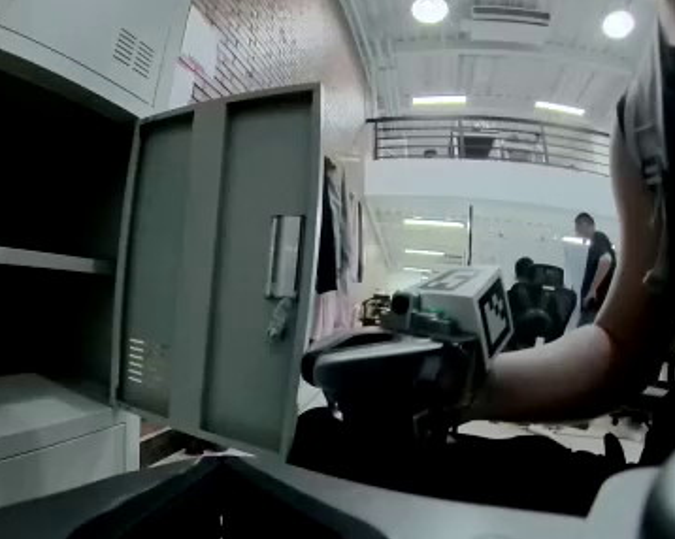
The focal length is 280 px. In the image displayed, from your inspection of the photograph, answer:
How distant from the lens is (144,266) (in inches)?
13.04

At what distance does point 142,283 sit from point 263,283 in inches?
7.08

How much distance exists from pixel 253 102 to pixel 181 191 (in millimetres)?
149

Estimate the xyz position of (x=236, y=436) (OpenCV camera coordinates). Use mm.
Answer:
(-113, 204, 292)

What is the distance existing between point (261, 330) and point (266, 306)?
2.9 centimetres

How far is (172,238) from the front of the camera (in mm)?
333

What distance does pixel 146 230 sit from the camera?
1.109ft

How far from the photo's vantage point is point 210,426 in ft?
0.974

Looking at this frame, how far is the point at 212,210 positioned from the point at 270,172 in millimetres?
85

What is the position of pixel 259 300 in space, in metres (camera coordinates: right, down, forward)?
(-0.087, 0.034, 0.316)

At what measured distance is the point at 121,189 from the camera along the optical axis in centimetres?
37.2

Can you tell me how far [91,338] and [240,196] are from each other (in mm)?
357

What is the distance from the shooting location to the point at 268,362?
304 millimetres

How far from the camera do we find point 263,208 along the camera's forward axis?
1.081 feet

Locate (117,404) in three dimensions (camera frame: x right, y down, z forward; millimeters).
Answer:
(-308, 192, 294)

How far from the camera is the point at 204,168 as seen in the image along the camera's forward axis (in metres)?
0.337

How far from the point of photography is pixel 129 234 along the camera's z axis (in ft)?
1.099

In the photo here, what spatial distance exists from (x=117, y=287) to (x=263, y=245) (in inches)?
8.82
